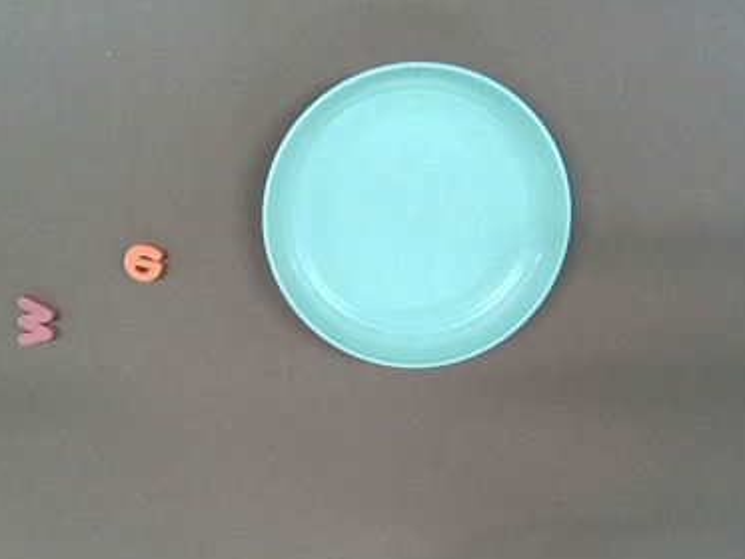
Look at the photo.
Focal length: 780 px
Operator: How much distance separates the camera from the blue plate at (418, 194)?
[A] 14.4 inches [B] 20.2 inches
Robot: B
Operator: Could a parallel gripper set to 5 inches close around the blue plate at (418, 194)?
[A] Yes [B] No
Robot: B
